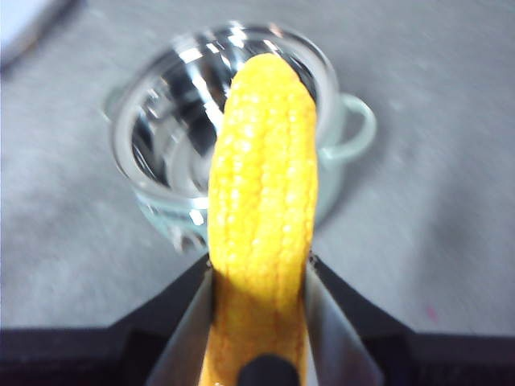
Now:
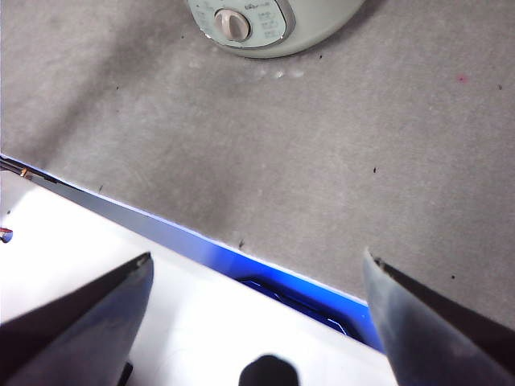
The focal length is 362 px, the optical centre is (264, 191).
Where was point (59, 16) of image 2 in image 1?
[10, 157]
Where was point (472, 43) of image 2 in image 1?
[437, 267]
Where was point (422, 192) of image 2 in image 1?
out of view
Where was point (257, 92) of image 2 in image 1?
hidden
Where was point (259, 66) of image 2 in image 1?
hidden
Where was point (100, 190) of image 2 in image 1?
out of view
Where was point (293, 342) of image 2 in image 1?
out of view
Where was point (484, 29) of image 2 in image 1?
[449, 252]
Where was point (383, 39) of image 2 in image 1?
[345, 246]
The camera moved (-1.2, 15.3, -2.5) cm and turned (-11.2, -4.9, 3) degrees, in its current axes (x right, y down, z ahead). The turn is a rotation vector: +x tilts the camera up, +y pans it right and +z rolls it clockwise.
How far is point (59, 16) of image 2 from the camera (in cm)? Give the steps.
Same point in image 1: (10, 157)
Lens distortion: small
Without the rotation = (10, 157) rotated by (11.2, 4.9, -3) degrees = (43, 100)
Shift in y = 100 - 16 = 84 px
Pixels from centre = 100 - 191 = -91 px
Depth = (focal length × move down - pixels from centre × move ahead) / shift = (362 × 15.3 - (-91) × (-2.5)) / 84 = (5538.6 - 227.5) / 84 = 5311.1 / 84 = 63.2 cm
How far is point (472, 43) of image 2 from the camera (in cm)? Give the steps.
Same point in image 1: (437, 267)
Lens distortion: small
Without the rotation = (437, 267) rotated by (11.2, 4.9, -3) degrees = (475, 187)
Shift in y = 187 - 43 = 144 px
Pixels from centre = 187 - 191 = -4 px
Depth = (focal length × move down - pixels from centre × move ahead) / shift = (362 × 15.3 - (-4) × (-2.5)) / 144 = (5538.6 - 10) / 144 = 5528.6 / 144 = 38.4 cm
